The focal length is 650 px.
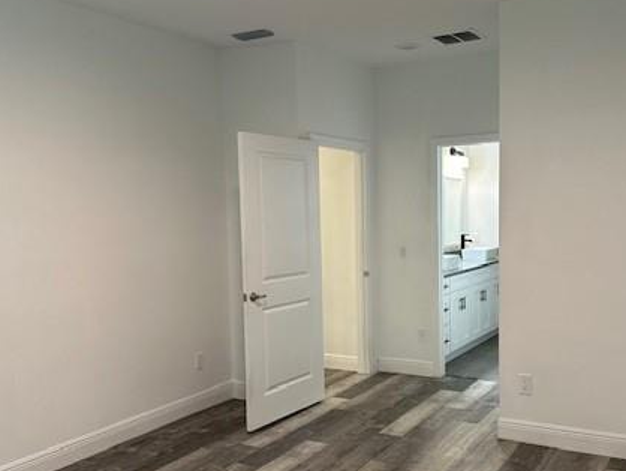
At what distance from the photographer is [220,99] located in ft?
16.8

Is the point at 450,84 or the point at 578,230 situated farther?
the point at 450,84

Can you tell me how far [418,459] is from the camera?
3809 mm

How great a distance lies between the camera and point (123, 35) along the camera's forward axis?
4.28 m

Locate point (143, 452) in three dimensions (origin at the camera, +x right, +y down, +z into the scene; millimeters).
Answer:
(-1060, 1352, 4052)

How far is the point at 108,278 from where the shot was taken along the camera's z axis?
4165 mm

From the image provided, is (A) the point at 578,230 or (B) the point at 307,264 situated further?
(B) the point at 307,264

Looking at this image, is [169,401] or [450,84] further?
[450,84]

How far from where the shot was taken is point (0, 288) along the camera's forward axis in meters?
3.54

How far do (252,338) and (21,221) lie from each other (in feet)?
5.22

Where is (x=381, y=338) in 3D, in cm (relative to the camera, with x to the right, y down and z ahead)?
(62, 94, 591)

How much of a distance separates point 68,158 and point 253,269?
1.33 m

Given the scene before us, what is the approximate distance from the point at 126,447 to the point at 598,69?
12.0 feet

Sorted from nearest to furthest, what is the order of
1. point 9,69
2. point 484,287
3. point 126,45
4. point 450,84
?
point 9,69
point 126,45
point 450,84
point 484,287

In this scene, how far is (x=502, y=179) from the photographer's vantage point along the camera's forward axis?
3.99 metres

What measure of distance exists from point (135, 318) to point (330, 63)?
2.47 metres

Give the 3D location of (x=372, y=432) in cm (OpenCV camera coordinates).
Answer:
(40, 132, 430)

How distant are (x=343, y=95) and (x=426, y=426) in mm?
2694

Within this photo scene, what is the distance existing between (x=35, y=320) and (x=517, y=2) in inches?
132

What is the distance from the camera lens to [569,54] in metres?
3.78

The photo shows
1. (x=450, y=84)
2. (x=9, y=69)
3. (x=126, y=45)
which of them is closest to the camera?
(x=9, y=69)

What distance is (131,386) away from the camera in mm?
4308

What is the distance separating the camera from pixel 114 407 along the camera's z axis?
419 cm
